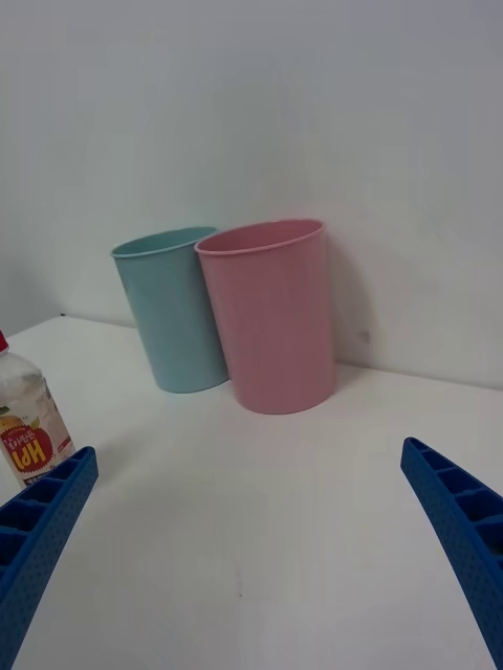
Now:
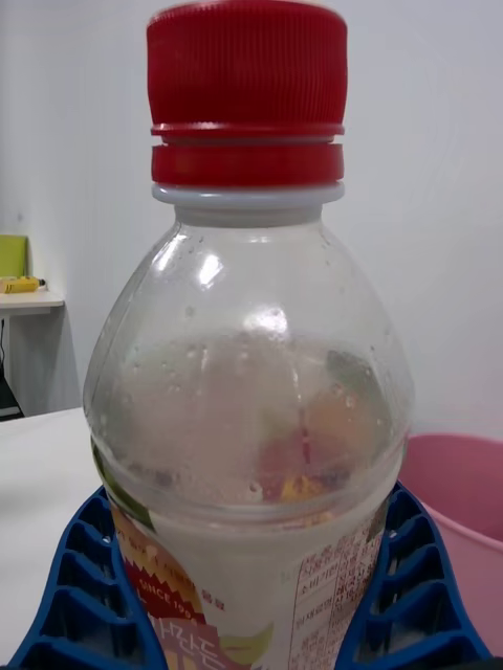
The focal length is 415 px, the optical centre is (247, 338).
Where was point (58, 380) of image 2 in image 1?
out of view
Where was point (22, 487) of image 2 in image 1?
out of view
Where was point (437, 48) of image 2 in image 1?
out of view
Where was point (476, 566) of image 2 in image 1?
[239, 274]
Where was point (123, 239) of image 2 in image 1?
out of view
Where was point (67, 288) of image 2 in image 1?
out of view
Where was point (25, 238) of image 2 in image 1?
out of view
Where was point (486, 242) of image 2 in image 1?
[228, 89]
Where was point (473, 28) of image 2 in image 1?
out of view
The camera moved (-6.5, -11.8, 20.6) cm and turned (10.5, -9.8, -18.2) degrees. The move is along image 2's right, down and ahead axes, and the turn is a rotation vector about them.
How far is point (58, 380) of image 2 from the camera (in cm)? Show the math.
In image 1: out of view, so can't triangulate
Depth by eye: about 181.8 cm
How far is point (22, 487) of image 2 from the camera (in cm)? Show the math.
In image 1: out of view, so can't triangulate
Depth by eye: about 61.4 cm
